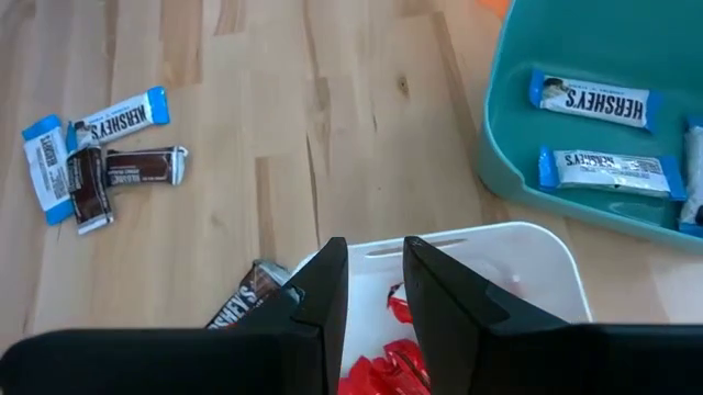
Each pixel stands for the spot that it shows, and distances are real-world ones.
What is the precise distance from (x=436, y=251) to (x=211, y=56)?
30.4cm

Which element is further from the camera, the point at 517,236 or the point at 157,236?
the point at 157,236

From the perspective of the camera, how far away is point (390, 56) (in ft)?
0.990

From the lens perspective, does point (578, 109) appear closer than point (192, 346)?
No

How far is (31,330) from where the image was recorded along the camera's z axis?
26.4cm

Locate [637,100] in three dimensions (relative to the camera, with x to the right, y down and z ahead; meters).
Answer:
(0.206, -0.068, 0.252)

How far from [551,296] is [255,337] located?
0.190 meters

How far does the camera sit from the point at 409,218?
26.0cm

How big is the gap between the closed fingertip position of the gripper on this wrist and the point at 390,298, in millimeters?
138

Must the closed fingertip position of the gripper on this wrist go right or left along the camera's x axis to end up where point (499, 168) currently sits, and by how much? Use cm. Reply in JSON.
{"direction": "right", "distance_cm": 7.4}

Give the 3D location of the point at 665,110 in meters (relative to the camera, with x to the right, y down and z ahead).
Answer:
(0.232, -0.062, 0.259)

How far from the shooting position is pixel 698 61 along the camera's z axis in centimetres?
23.7

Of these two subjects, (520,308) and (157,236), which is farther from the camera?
(157,236)

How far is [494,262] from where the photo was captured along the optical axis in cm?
23.6

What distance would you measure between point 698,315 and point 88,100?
1.617ft

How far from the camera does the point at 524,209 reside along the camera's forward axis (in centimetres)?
25.1

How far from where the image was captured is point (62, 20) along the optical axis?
0.353 metres

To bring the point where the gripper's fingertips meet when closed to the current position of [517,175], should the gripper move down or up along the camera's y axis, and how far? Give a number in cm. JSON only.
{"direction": "up", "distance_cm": 2.9}

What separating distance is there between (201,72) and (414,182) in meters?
0.211

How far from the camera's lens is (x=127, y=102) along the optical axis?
0.992 ft

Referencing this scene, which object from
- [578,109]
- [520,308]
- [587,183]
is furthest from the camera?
[578,109]

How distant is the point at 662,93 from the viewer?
0.260 meters

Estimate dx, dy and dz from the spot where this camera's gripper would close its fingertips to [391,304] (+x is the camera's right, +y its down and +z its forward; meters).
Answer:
(0.018, 0.053, 0.126)

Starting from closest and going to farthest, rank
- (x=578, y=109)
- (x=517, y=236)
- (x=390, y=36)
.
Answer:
(x=517, y=236) → (x=578, y=109) → (x=390, y=36)

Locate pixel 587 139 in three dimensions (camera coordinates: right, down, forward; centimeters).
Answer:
(17.4, -4.0, 25.9)

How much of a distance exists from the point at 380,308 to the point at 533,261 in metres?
0.099

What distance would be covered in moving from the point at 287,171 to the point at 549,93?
0.677 feet
